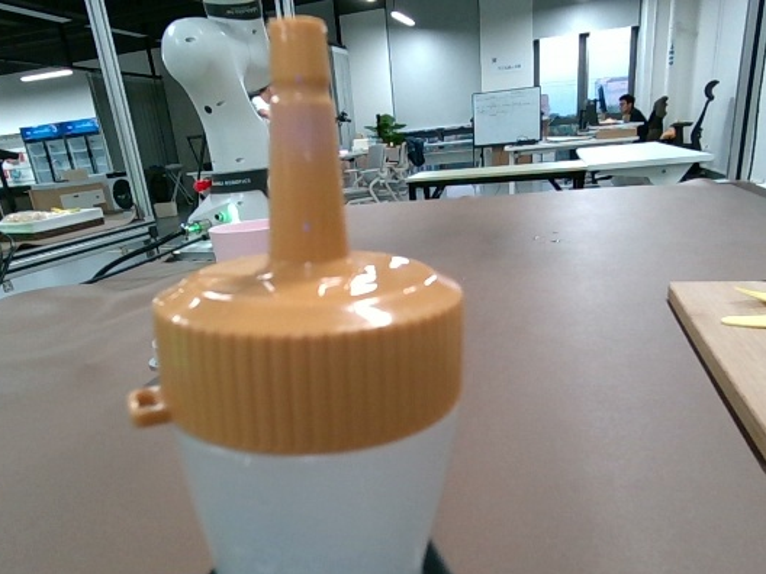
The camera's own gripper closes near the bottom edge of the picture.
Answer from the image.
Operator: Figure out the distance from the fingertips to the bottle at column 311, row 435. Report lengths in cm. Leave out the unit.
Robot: 10.1
